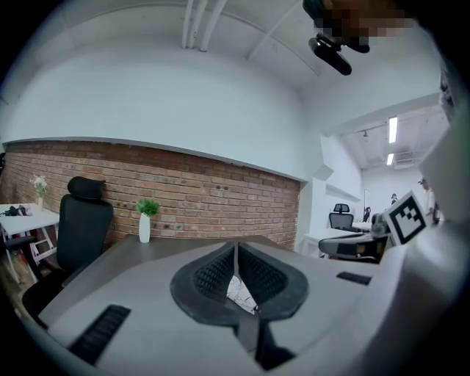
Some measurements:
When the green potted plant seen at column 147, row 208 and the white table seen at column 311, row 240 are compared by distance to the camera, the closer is the green potted plant.
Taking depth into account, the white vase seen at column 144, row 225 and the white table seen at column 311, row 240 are 1.57 m apart.
